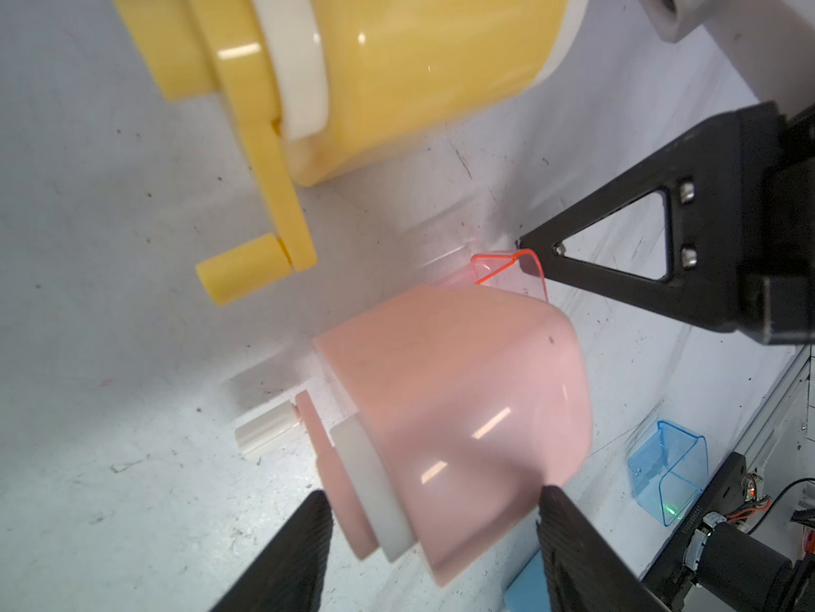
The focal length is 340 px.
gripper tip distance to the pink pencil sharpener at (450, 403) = 0.037 metres
